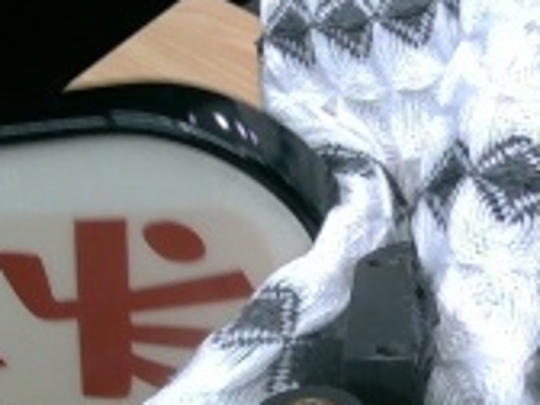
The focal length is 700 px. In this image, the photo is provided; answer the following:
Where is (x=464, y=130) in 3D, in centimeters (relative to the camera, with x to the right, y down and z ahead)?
(2.6, -1.0, 9.3)

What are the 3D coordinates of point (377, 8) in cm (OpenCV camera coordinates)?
(1.9, -3.4, 12.3)

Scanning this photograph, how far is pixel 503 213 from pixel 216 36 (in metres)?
0.564

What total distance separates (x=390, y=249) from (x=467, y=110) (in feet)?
0.071

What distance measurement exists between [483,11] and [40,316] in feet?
0.320

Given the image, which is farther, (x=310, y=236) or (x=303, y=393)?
(x=310, y=236)

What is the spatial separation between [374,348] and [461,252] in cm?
2.0

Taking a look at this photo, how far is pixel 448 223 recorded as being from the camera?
0.090 metres

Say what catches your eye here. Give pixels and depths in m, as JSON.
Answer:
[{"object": "white patterned cloth", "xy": [458, 123], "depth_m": 0.095}]

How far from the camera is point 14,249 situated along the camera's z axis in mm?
133

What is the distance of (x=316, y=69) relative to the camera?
0.431ft

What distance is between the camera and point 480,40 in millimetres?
98

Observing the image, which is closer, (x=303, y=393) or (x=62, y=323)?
(x=303, y=393)

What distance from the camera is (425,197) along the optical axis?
95 millimetres

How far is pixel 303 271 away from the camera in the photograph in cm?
9.8

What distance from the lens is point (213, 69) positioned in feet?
1.972

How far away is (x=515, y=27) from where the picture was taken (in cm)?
9.5

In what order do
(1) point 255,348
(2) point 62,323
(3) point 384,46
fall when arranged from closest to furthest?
(1) point 255,348 < (3) point 384,46 < (2) point 62,323
